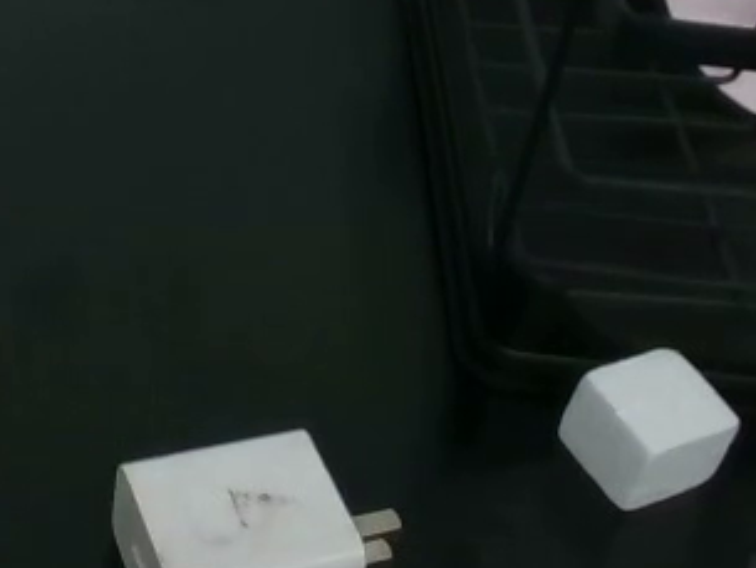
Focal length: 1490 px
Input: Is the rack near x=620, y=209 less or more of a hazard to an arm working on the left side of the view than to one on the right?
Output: less
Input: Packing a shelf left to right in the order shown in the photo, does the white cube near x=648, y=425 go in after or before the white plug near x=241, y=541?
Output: after
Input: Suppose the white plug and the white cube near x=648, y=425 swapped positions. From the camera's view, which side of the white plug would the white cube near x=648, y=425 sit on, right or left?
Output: left
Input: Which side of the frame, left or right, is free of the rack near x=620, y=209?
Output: left
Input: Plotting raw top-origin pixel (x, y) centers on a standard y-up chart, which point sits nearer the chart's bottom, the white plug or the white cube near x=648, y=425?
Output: the white cube
